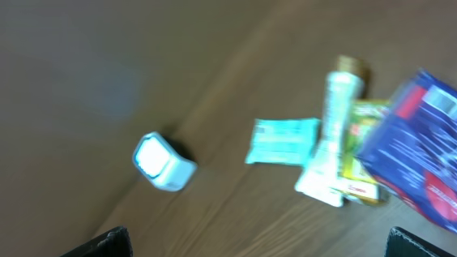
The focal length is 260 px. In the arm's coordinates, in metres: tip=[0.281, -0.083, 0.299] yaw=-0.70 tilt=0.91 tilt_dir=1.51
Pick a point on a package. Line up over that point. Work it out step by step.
Package: at (438, 152)
Spot straight below the gripper: (405, 222)
Offset right in the image ≈ 0.050 m
Offset up in the image ≈ 0.070 m
Image right, in the arm's axes = (cos(yaw), sin(yaw)) = (cos(-0.70), sin(-0.70)) = (0.765, -0.644)
Image up, in the arm's axes = (-sin(yaw), cos(yaw)) = (0.644, 0.765)
Move = offset right * image right + offset up * image up = 0.050 * (0.765, -0.644) + 0.070 * (0.644, 0.765) = (0.083, 0.021) m
Target = tip + move = (0.281, -0.083) + (0.083, 0.021) = (0.364, -0.062) m
Length of the move = sqrt(0.083^2 + 0.021^2) = 0.086 m
Lined up already (within 0.02 m)? 0.086 >= 0.02, so no
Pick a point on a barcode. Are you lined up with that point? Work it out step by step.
Barcode: at (440, 100)
Spot straight below the gripper: (405, 222)
Offset right in the image ≈ 0.060 m
Offset up in the image ≈ 0.123 m
Image right, in the arm's axes = (cos(yaw), sin(yaw)) = (cos(-0.70), sin(-0.70)) = (0.765, -0.644)
Image up, in the arm's axes = (-sin(yaw), cos(yaw)) = (0.644, 0.765)
Move = offset right * image right + offset up * image up = 0.060 * (0.765, -0.644) + 0.123 * (0.644, 0.765) = (0.125, 0.055) m
Target = tip + move = (0.281, -0.083) + (0.125, 0.055) = (0.406, -0.028) m
Length of the move = sqrt(0.125^2 + 0.055^2) = 0.137 m
Lined up (within 0.02 m)? 0.137 >= 0.02, so no
